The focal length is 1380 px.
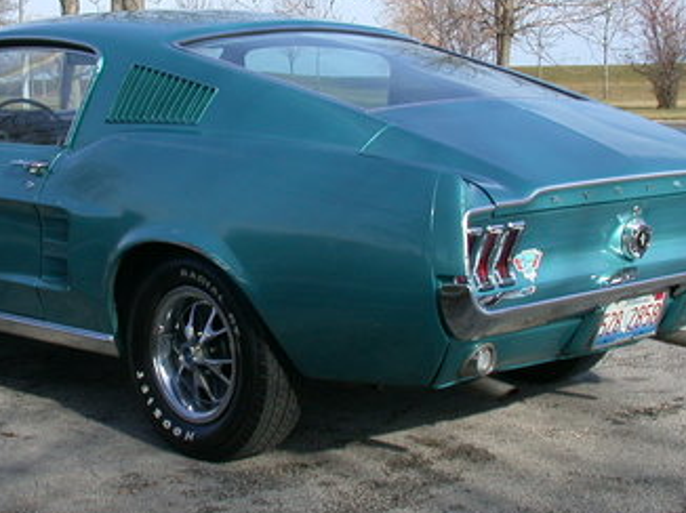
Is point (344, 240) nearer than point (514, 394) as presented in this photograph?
Yes

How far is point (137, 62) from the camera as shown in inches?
199

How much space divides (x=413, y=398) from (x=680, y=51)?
51.0 meters

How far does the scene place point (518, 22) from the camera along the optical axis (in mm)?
22549

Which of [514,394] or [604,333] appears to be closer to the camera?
[604,333]

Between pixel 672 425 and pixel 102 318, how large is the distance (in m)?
2.15

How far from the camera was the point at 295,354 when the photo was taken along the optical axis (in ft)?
14.4

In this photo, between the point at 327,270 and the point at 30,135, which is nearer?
the point at 327,270

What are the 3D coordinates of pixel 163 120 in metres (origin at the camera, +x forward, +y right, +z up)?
(4.88, -0.64, 0.48)

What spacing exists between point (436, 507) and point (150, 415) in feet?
3.73

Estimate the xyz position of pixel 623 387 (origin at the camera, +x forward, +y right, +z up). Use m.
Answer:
(5.88, 1.17, -0.55)

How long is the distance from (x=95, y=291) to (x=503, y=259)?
1569 mm

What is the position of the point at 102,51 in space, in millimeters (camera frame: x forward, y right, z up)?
(5221, -925, 788)

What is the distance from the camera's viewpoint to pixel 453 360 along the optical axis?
4.15 meters

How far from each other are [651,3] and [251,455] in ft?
165

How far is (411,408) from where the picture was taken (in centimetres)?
546

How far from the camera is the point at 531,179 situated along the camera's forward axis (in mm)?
4205

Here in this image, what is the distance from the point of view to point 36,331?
524 cm

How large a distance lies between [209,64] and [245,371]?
1.13m

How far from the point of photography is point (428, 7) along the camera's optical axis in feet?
90.2

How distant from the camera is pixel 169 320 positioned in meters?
4.78
